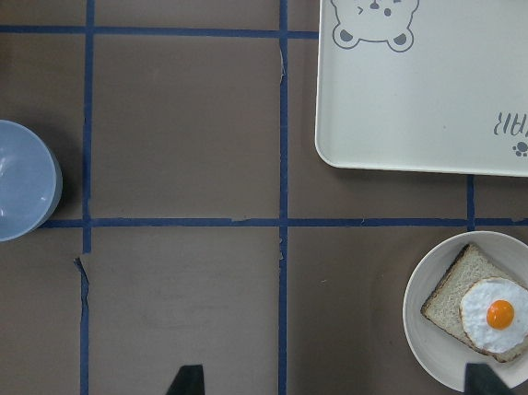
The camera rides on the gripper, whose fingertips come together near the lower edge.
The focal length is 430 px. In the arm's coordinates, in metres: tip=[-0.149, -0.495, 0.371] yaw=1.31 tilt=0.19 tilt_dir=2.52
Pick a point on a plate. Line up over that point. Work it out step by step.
Plate: pixel (424, 341)
Where the gripper would land: (290, 288)
Error right in the image ~ 0.164 m
Error up in the image ~ -0.068 m
Image right, in the arm's axes = (cos(yaw), sin(yaw)) = (cos(1.31), sin(1.31)) = (0.258, 0.966)
Image up, in the arm's axes = (-sin(yaw), cos(yaw)) = (-0.966, 0.258)
Move = error right * image right + error up * image up = 0.164 * (0.258, 0.966) + (-0.068) * (-0.966, 0.258) = (0.108, 0.141) m
Goal = tip + move = (-0.149, -0.495) + (0.108, 0.141) = (-0.041, -0.354) m
Distance to move = sqrt(0.108**2 + 0.141**2) = 0.178 m
Lined up before moving (within 0.02 m)? 0.178 >= 0.02, so no
